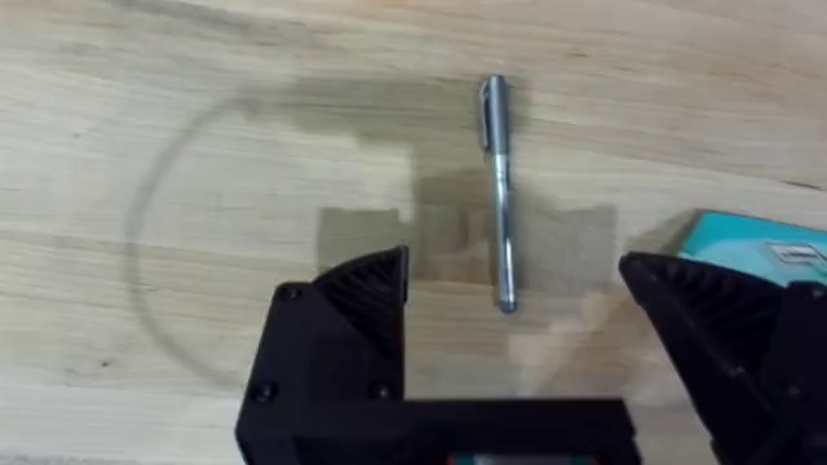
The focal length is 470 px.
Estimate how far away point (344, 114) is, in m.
0.282
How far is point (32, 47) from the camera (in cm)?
26.4
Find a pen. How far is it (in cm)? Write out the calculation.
Position in the image: (498, 194)
Endpoints: (493, 75), (504, 311)
Size in the image = √((504 - 493)² + (311 - 75)²) = 236 px
Actual size ≈ 14.4 cm
Distance = focal length · actual size / size in the image = 470 · 14.4 / 236 = 28.7 cm
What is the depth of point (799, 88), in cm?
30.5
